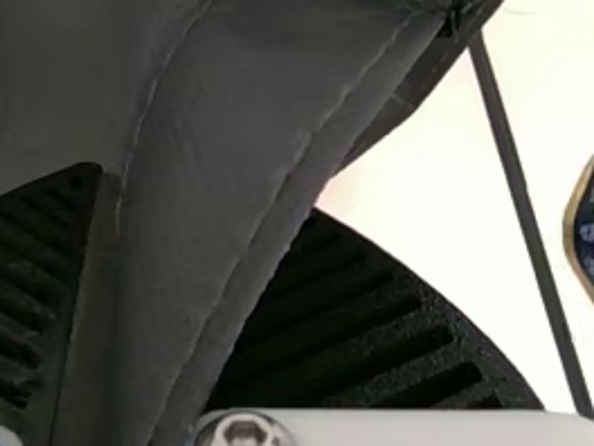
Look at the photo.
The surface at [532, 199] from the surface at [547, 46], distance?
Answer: A straight line from the surface at [532, 199] to the surface at [547, 46] would be 116 millimeters long.
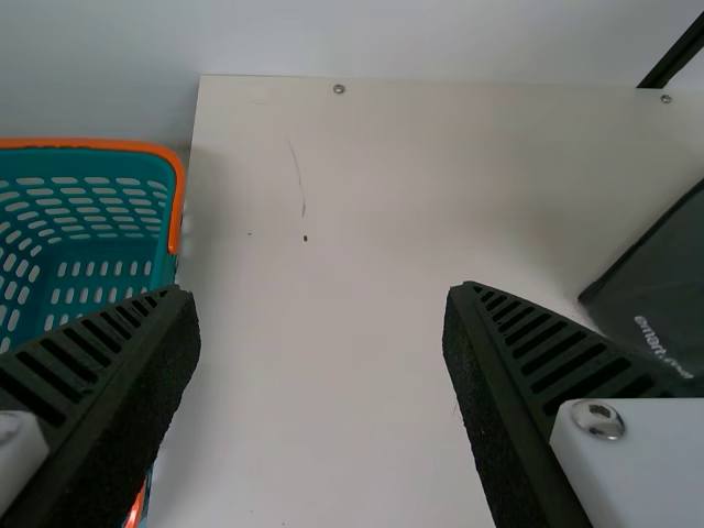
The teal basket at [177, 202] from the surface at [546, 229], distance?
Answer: A straight line from the teal basket at [177, 202] to the surface at [546, 229] would be 383 millimeters long.
